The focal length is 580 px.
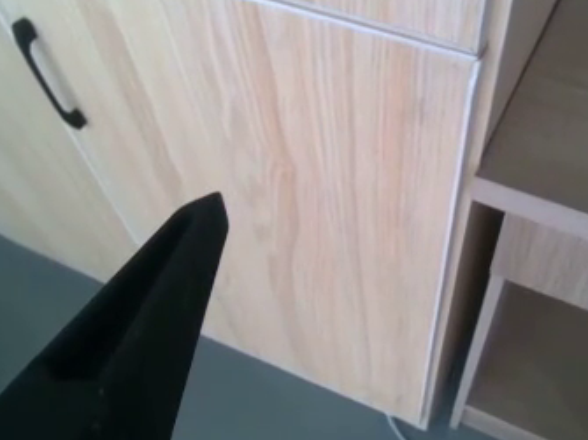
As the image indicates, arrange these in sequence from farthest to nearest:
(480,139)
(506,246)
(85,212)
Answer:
(85,212), (506,246), (480,139)

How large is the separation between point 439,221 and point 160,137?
0.292 metres

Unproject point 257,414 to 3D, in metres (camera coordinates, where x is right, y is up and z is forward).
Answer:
(-0.058, -0.345, 1.040)

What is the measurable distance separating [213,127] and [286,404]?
0.651 metres

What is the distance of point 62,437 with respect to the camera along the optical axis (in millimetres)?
79

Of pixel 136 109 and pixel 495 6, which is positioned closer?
pixel 495 6

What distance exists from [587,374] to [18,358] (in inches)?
40.13

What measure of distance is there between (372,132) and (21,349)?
96.7 centimetres

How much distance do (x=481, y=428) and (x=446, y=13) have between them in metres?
0.806

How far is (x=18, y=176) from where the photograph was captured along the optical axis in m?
0.917

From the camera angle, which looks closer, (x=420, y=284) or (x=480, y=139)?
(x=480, y=139)

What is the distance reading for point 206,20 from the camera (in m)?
0.443

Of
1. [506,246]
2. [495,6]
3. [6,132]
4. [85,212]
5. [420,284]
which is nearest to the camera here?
[495,6]

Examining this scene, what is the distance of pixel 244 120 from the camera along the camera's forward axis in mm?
513

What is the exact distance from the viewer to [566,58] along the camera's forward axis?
1.641ft

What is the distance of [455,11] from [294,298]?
0.488 meters

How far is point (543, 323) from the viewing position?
0.938 m

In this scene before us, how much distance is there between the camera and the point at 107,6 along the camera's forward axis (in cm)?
49.1

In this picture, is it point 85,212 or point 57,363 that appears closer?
point 57,363

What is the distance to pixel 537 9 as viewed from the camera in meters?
0.434

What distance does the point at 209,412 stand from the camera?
1054 millimetres

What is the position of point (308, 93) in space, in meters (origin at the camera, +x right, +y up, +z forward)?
(0.014, 0.096, 0.448)

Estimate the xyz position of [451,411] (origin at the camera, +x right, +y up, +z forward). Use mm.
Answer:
(283, -341, 986)
